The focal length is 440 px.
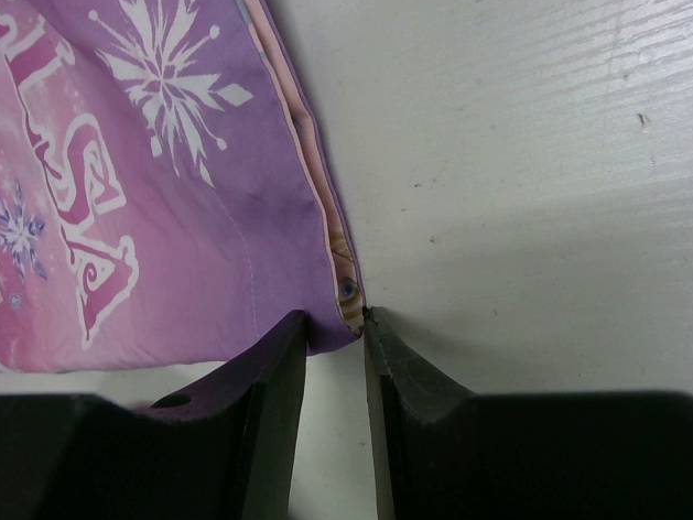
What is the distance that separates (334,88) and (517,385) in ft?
0.332

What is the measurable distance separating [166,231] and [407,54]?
122 mm

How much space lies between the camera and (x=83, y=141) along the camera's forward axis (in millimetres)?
207

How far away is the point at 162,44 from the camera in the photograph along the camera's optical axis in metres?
0.153

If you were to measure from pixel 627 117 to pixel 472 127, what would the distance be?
0.035 m

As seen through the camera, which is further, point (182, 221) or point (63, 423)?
point (182, 221)

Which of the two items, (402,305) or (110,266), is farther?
(110,266)

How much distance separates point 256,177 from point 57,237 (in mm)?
168

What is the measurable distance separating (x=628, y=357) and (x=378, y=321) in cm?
6.3

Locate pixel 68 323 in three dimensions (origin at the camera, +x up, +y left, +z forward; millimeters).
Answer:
(-38, 165, 257)

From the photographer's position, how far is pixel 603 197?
0.100 metres

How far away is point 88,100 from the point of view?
0.649ft

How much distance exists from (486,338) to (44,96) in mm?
241

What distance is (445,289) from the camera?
0.124 metres

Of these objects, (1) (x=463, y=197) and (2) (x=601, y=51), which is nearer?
(2) (x=601, y=51)

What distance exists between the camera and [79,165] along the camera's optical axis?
213 millimetres

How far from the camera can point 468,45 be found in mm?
111

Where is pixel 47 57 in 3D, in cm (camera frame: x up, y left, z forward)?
(10.0, 14.7, 21.4)

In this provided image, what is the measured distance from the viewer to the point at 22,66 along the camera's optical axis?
0.228m

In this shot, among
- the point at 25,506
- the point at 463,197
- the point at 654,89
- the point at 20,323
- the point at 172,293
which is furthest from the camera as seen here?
the point at 20,323

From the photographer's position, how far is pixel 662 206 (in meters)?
0.093

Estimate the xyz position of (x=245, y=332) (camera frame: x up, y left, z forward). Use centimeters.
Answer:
(-2.7, 3.8, 16.4)

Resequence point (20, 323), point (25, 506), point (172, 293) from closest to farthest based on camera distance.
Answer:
1. point (25, 506)
2. point (172, 293)
3. point (20, 323)
